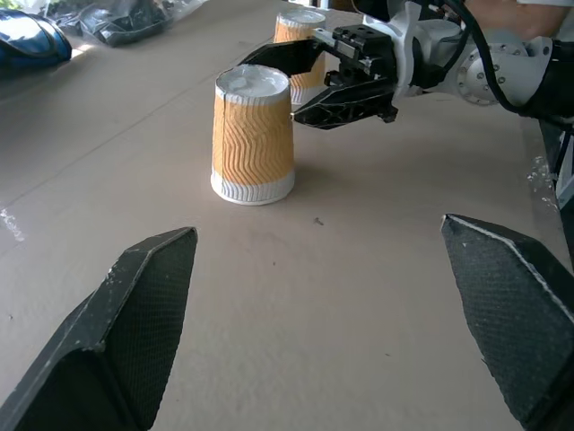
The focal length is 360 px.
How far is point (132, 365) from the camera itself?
0.063 metres

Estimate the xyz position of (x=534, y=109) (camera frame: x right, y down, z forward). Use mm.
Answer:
(202, -86, 290)

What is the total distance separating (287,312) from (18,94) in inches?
15.91

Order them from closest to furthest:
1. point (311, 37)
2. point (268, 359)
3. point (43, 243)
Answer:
point (268, 359), point (43, 243), point (311, 37)

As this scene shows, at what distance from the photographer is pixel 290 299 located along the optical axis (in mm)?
222

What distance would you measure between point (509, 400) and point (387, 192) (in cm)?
24.4

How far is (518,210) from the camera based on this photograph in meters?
0.295

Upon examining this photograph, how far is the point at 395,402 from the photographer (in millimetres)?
180

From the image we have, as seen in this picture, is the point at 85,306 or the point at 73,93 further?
the point at 73,93

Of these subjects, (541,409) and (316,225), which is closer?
(541,409)

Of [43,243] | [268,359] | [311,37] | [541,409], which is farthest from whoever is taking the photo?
[311,37]

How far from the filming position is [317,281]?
23.3cm

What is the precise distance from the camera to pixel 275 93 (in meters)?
0.241

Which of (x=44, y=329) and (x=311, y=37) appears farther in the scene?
(x=311, y=37)

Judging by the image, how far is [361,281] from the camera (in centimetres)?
23.5

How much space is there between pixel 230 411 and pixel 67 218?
0.190m

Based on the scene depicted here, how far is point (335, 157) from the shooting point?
1.108 feet

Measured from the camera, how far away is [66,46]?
1.489 ft

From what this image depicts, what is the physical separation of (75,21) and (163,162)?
369mm

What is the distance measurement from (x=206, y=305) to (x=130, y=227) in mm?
91

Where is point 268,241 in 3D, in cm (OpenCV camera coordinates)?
(-1.5, 2.0, 25.7)

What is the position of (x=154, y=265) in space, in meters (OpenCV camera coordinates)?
(-0.029, 0.011, 0.075)

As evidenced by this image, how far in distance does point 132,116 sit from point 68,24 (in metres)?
0.279
